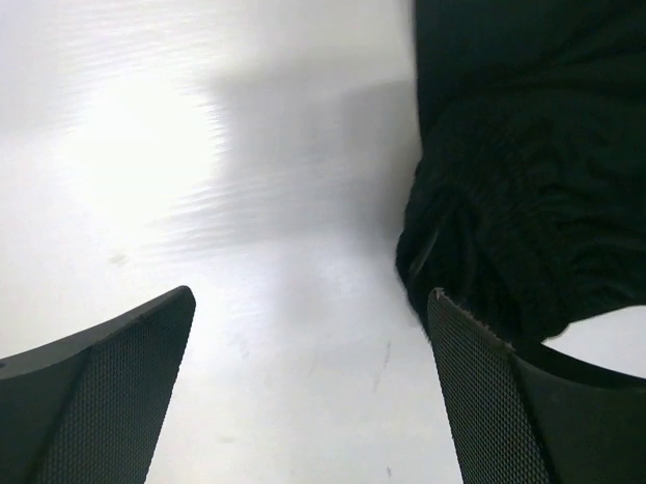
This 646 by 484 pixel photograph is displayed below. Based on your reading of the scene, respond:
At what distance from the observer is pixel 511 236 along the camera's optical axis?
241 mm

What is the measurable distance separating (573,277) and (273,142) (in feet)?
0.69

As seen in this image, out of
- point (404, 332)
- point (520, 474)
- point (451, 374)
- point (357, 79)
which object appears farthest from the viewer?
point (404, 332)

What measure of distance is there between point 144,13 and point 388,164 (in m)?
0.15

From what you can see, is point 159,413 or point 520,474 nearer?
point 520,474

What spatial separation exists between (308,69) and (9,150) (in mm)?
173

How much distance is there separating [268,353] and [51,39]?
22.7cm

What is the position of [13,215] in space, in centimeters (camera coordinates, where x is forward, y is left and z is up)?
(24.0, 18.3, 1.6)

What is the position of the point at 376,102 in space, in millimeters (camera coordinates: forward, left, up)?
(235, -31, 80)

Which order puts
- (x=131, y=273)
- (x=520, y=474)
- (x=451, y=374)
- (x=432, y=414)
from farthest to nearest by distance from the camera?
(x=432, y=414) → (x=131, y=273) → (x=451, y=374) → (x=520, y=474)

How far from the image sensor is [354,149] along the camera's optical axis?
24.4 centimetres

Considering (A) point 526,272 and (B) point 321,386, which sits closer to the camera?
(A) point 526,272

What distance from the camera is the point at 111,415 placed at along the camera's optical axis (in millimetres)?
92

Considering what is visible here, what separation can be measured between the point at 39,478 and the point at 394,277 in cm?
23.1

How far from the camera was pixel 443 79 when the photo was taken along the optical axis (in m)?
0.22

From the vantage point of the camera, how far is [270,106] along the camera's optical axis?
0.23 meters

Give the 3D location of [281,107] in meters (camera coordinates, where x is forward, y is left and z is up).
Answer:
(0.231, 0.023, 0.076)

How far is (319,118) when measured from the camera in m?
0.23

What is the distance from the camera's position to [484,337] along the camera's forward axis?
0.10m

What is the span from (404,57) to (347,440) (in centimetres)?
29.1

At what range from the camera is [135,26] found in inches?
8.26

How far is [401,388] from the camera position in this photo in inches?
12.54

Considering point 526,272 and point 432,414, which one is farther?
point 432,414
